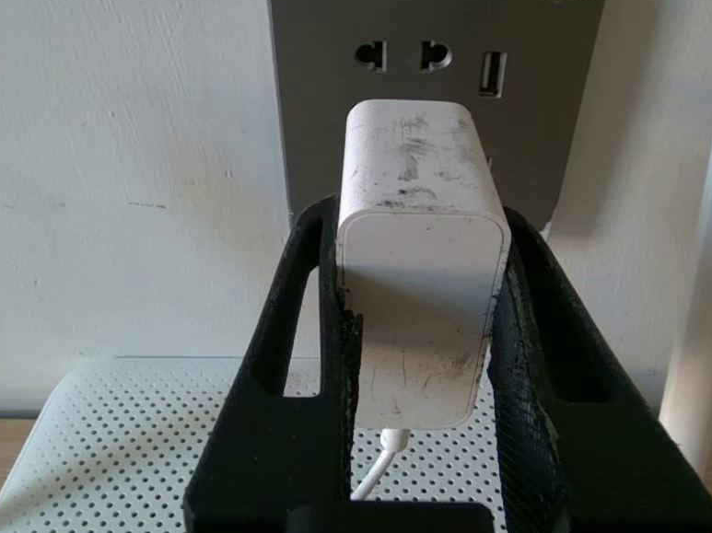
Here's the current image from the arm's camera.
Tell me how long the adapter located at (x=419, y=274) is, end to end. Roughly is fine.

7 centimeters.

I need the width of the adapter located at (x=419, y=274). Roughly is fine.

3 centimeters.

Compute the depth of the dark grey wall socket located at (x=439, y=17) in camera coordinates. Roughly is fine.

17 centimeters.

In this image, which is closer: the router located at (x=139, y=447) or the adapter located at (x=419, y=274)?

The adapter.

